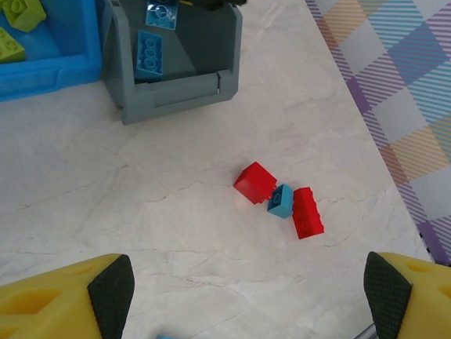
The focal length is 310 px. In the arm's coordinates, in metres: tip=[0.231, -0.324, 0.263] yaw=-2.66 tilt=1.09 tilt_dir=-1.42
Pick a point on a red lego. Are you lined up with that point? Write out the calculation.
Red lego: at (254, 183)
Spot straight below the gripper: (101, 313)
Offset right in the image ≈ 0.139 m
Offset up in the image ≈ 0.145 m
Image right, in the arm's axes = (cos(yaw), sin(yaw)) = (cos(-2.66), sin(-2.66)) = (-0.886, -0.463)
Image up, in the arm's axes = (-sin(yaw), cos(yaw)) = (0.463, -0.886)
Move = offset right × image right + offset up × image up = 0.139 × (-0.886, -0.463) + 0.145 × (0.463, -0.886) = (-0.056, -0.193) m
Target = tip + move = (0.231, -0.324) + (-0.056, -0.193) = (0.175, -0.517) m
Length of the move = √((-0.056)² + (-0.193)²) = 0.201 m
Lined up (within 0.02 m)? 0.201 ≥ 0.02, so no
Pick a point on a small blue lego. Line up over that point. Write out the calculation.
Small blue lego: at (280, 202)
Spot straight below the gripper: (101, 313)
Offset right in the image ≈ 0.179 m
Offset up in the image ≈ 0.128 m
Image right, in the arm's axes = (cos(yaw), sin(yaw)) = (cos(-2.66), sin(-2.66)) = (-0.886, -0.463)
Image up, in the arm's axes = (-sin(yaw), cos(yaw)) = (0.463, -0.886)
Move = offset right × image right + offset up × image up = 0.179 × (-0.886, -0.463) + 0.128 × (0.463, -0.886) = (-0.099, -0.196) m
Target = tip + move = (0.231, -0.324) + (-0.099, -0.196) = (0.132, -0.520) m
Length of the move = √((-0.099)² + (-0.196)²) = 0.220 m
Lined up to begin with (within 0.02 m)? 0.220 ≥ 0.02, so no
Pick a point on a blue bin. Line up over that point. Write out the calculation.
Blue bin: at (63, 48)
Spot straight below the gripper: (101, 313)
Offset right in the image ≈ -0.101 m
Offset up in the image ≈ 0.255 m
Image right, in the arm's axes = (cos(yaw), sin(yaw)) = (cos(-2.66), sin(-2.66)) = (-0.886, -0.463)
Image up, in the arm's axes = (-sin(yaw), cos(yaw)) = (0.463, -0.886)
Move = offset right × image right + offset up × image up = -0.101 × (-0.886, -0.463) + 0.255 × (0.463, -0.886) = (0.208, -0.179) m
Target = tip + move = (0.231, -0.324) + (0.208, -0.179) = (0.439, -0.503) m
Length of the move = √(0.208² + (-0.179)²) = 0.274 m
Lined up to begin with (within 0.02 m)? 0.274 ≥ 0.02, so no
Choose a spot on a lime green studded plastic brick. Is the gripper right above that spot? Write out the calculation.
Lime green studded plastic brick: at (21, 5)
Spot straight below the gripper: (101, 313)
Offset right in the image ≈ -0.148 m
Offset up in the image ≈ 0.277 m
Image right, in the arm's axes = (cos(yaw), sin(yaw)) = (cos(-2.66), sin(-2.66)) = (-0.886, -0.463)
Image up, in the arm's axes = (-sin(yaw), cos(yaw)) = (0.463, -0.886)
Move = offset right × image right + offset up × image up = -0.148 × (-0.886, -0.463) + 0.277 × (0.463, -0.886) = (0.259, -0.177) m
Target = tip + move = (0.231, -0.324) + (0.259, -0.177) = (0.490, -0.501) m
Length of the move = √(0.259² + (-0.177)²) = 0.314 m
Lined up (within 0.02 m)? 0.314 ≥ 0.02, so no
